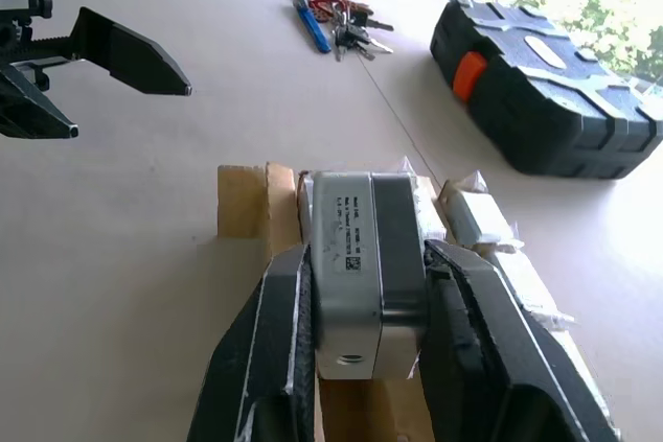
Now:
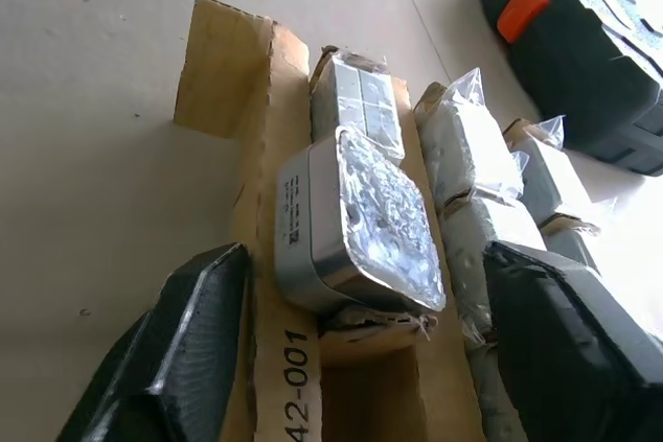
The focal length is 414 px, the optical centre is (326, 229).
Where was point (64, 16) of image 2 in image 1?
[140, 184]
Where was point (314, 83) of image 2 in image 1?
[298, 195]
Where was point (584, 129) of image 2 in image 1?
[538, 157]
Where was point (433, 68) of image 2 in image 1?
[402, 141]
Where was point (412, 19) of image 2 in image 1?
[381, 105]
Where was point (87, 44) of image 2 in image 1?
[156, 198]
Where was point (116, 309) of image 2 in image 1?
[203, 362]
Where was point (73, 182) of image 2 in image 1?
[165, 289]
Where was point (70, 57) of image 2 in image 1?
[148, 210]
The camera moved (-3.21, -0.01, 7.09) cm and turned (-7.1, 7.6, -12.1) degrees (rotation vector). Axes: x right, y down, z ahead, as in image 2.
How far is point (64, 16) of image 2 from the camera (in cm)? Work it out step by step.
In image 1: (140, 184)
Lens distortion: small
Corrected for the turn = (140, 184) rotated by (7.1, -7.6, 12.1) degrees = (84, 78)
Shift in y = 78 - 16 = 62 px
Pixels from centre = 78 - 229 = -151 px
Depth = (focal length * move down - pixels from centre * move ahead) / shift = (414 * (-0.01) - (-151) * 7.09) / 62 = (-4.14 - (-1070.59)) / 62 = 1066.45 / 62 = 17.2 cm
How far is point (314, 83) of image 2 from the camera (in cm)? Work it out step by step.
In image 1: (298, 195)
Lens distortion: small
Corrected for the turn = (298, 195) rotated by (7.1, -7.6, 12.1) degrees = (255, 131)
Shift in x = 255 - 314 = -59 px
Pixels from centre = 255 - 326 = -71 px
Depth = (focal length * move right - pixels from centre * move ahead) / shift = (414 * (-3.21) - (-71) * 7.09) / (-59) = (-1328.94 - (-503.39)) / (-59) = -825.55 / (-59) = 14.0 cm
